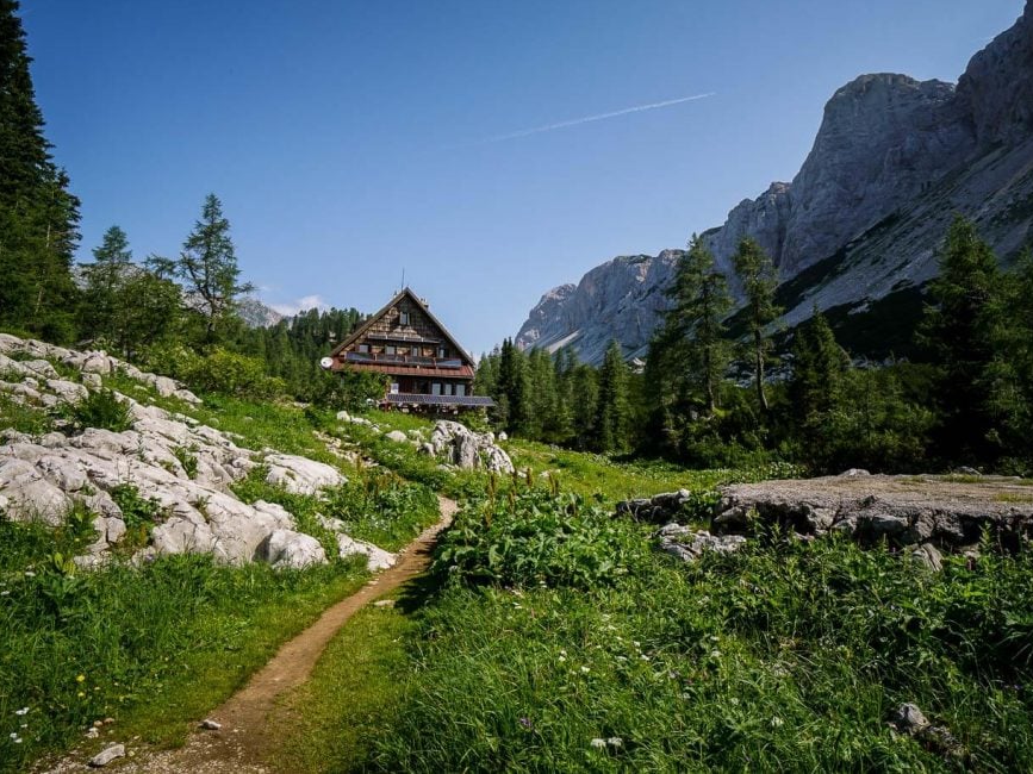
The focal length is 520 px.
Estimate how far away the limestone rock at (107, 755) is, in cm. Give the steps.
Opposite edges: (88, 764), (125, 747)
Real size ≈ 37.4 cm
Size in pixels = √((125 − 88)² + (764 − 747)²) = 41 px
Distance = focal length × real size ÷ size in pixels = 520 × 37.4 ÷ 41 = 474.3 cm
